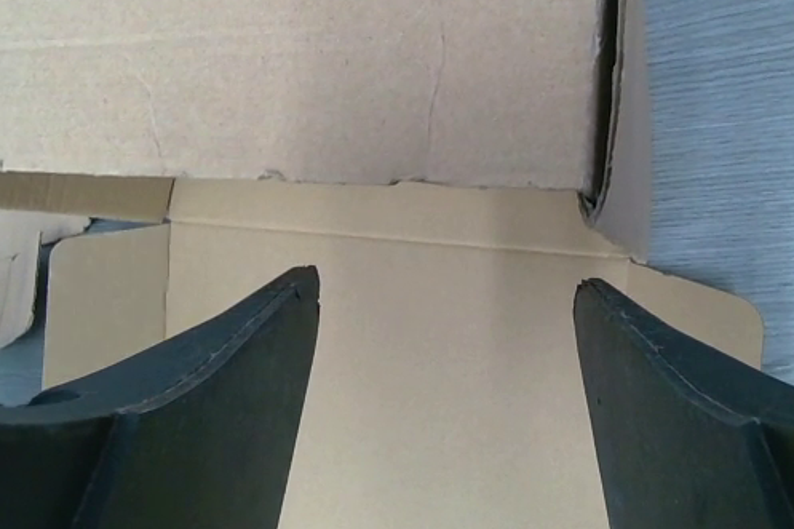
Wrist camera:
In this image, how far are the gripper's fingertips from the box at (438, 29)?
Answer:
64 millimetres
